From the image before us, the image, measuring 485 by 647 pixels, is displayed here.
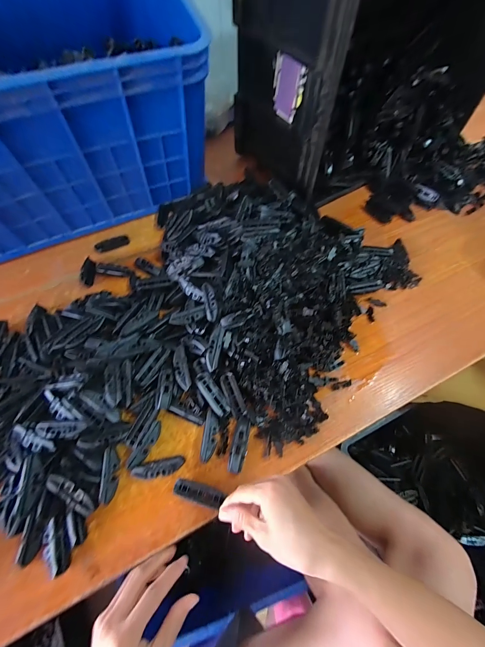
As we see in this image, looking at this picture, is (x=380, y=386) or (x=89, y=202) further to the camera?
(x=89, y=202)

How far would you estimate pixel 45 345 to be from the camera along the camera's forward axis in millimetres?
452

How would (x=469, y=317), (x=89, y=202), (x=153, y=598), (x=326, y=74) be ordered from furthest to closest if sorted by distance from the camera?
(x=89, y=202)
(x=469, y=317)
(x=326, y=74)
(x=153, y=598)

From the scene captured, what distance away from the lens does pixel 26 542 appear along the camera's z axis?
12.80 inches

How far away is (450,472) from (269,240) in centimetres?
82.2

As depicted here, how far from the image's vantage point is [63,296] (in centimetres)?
53.4

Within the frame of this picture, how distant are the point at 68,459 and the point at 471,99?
1.227 m

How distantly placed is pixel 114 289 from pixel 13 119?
286 mm

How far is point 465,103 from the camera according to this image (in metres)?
0.740

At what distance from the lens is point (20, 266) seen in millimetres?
583

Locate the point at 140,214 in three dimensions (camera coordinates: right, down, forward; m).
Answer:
(-0.248, -0.265, 0.651)

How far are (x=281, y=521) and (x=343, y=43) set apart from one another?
0.640 m

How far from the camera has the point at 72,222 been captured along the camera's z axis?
1.911 feet

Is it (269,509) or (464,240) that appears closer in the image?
(269,509)

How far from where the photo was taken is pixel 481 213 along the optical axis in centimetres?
65.5

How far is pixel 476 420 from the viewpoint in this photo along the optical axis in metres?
0.765

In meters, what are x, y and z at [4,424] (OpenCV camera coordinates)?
(-0.348, 0.148, 0.393)

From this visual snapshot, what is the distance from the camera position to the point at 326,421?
1.360ft

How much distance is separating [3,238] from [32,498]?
50.1cm

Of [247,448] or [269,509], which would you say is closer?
[269,509]

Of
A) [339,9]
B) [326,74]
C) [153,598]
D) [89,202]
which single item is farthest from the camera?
[89,202]

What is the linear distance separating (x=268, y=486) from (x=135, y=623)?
17.0 centimetres

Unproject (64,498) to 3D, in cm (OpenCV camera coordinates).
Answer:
(-22.4, 22.1, 33.9)
